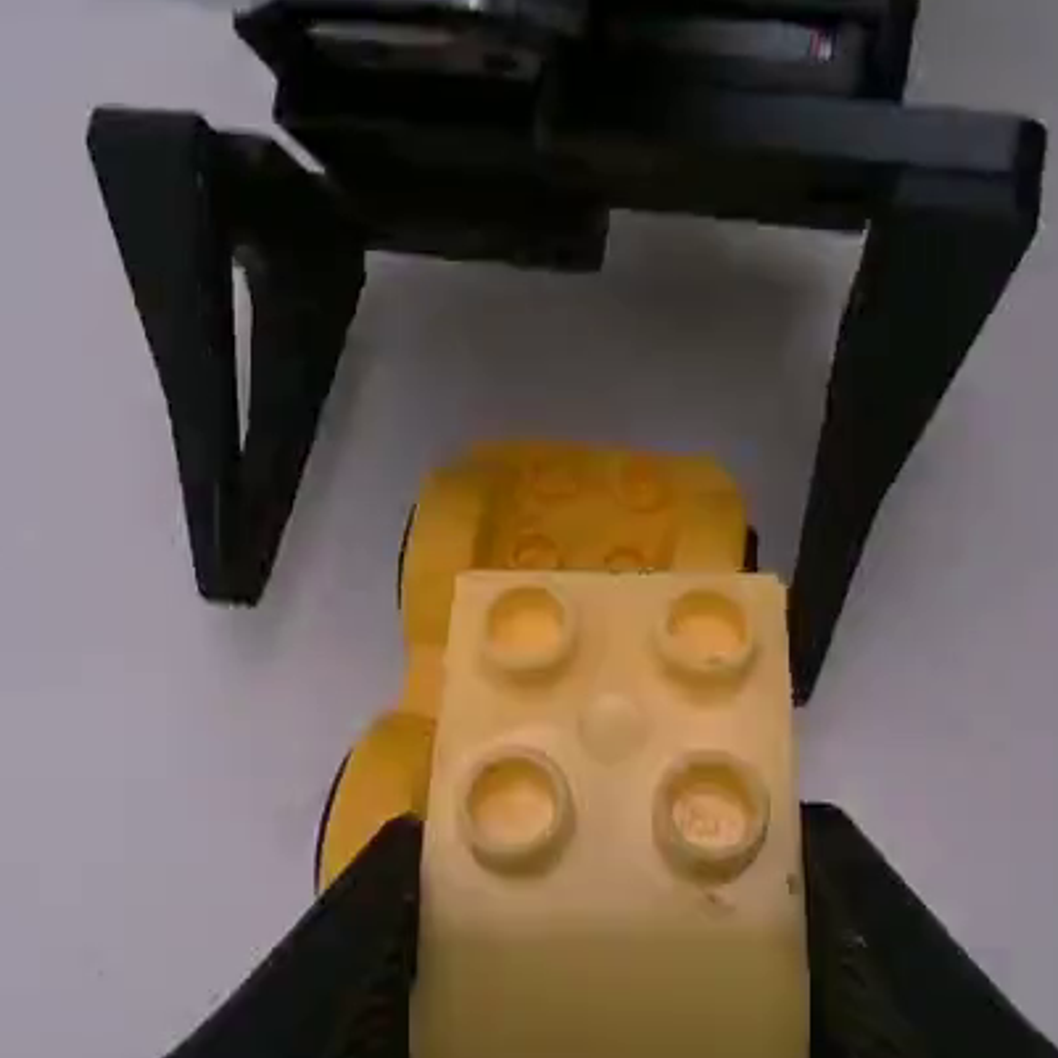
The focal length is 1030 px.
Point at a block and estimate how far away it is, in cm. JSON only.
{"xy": [616, 890], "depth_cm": 8.2}
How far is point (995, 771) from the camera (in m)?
0.18
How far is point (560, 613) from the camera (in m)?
0.09
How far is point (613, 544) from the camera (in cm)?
17.0
